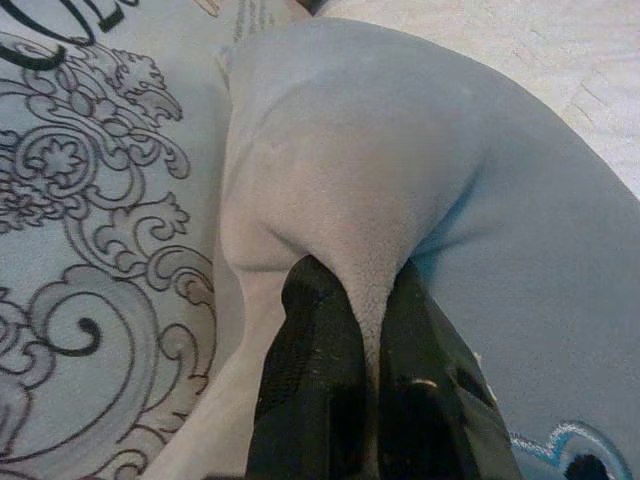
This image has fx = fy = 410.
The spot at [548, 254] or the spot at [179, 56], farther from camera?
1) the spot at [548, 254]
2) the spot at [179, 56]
2
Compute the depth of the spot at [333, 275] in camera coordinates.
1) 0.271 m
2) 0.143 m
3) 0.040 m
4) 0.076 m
4
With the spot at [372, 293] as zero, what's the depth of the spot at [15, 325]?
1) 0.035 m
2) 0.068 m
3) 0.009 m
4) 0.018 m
2
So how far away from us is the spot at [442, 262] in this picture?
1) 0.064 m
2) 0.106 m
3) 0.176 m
2
